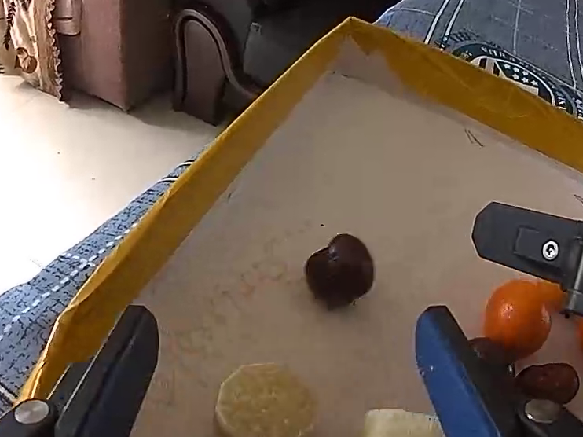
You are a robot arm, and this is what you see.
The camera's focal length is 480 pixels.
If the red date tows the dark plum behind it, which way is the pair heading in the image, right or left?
Right
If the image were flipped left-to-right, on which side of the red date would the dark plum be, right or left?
Right
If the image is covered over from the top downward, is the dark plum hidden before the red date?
Yes
